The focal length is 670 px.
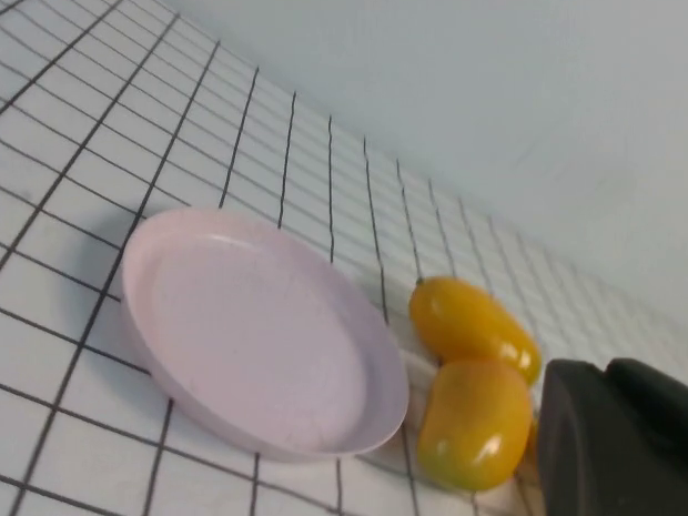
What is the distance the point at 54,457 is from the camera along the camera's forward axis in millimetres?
272

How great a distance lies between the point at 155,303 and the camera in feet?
1.198

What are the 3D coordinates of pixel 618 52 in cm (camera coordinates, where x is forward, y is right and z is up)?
(70.5, 28.2, 21.1)

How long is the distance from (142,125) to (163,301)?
0.606 feet

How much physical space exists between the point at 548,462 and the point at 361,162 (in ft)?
2.071

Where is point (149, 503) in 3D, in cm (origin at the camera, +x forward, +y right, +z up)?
(28.2, -8.2, -10.3)

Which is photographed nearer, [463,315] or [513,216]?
[463,315]

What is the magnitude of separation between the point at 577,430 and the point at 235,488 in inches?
9.90

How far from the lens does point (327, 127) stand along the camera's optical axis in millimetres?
739

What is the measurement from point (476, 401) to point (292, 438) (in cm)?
11.3

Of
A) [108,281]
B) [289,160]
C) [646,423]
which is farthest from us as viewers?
[289,160]

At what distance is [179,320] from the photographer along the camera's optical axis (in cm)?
36.7

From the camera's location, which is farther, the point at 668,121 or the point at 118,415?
the point at 668,121

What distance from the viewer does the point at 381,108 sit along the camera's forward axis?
74.8cm

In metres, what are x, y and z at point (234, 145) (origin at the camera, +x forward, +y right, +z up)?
(0.570, -0.092, 0.094)

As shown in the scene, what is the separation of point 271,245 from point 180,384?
0.167m

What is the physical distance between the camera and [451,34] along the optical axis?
697 millimetres

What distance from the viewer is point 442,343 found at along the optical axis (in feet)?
1.593

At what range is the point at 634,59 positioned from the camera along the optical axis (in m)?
0.710

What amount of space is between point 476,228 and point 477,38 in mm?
218

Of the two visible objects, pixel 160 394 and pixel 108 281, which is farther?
pixel 108 281

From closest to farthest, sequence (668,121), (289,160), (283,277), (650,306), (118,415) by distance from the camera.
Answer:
(118,415) < (283,277) < (289,160) < (668,121) < (650,306)

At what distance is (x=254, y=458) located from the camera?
0.331 metres
